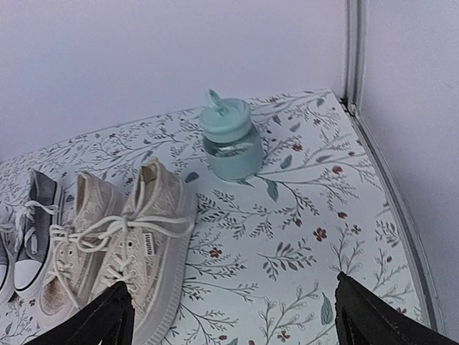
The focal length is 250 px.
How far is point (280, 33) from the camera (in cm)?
39.1
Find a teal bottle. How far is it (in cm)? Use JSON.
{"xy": [233, 147], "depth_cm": 30.7}
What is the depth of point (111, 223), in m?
0.250
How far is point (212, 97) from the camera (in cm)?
29.6
